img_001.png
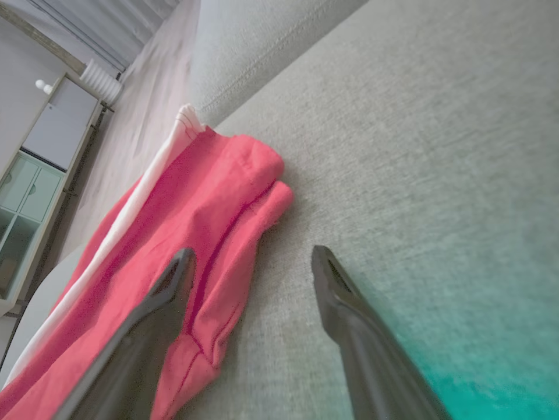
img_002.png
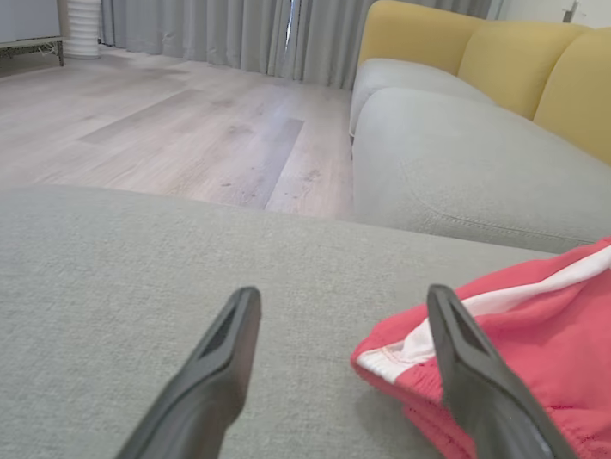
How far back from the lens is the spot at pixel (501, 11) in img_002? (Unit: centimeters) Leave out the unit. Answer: 282.3
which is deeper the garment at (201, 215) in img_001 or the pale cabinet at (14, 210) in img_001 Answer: pale cabinet
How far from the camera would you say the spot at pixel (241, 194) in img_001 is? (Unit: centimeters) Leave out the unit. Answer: 13.3
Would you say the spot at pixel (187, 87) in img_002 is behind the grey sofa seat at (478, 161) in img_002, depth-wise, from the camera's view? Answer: yes
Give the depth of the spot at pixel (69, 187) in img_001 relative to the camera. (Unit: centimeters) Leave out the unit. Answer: 212.1
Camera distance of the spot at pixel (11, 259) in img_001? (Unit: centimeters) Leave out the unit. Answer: 154.9
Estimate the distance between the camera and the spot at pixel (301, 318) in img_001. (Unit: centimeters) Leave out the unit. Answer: 10.5
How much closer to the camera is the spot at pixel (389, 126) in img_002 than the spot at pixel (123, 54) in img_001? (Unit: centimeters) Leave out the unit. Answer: 214.1
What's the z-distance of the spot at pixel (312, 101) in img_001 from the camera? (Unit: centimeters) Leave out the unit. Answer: 17.4
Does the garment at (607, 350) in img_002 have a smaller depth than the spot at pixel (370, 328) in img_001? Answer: no
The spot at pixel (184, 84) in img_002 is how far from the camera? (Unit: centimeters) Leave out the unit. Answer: 262.8
